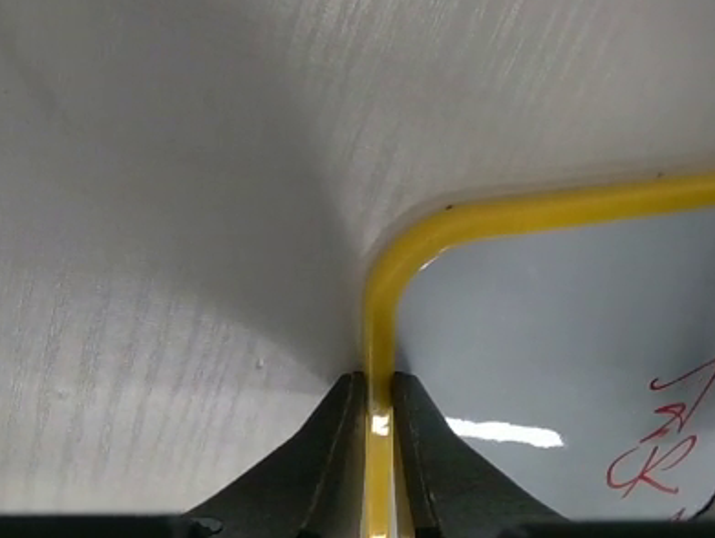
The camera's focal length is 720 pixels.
**Question:** From the camera, how far is pixel (337, 123)? [cm] Format: JSON
**Answer:** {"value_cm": 11.6}

**Question:** Depth of the whiteboard at (564, 330) from the viewer? [cm] Format: JSON
**Answer:** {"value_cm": 15.3}

**Question:** Depth estimate for pixel (130, 28), please. [cm] Format: JSON
**Answer:** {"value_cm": 10.1}

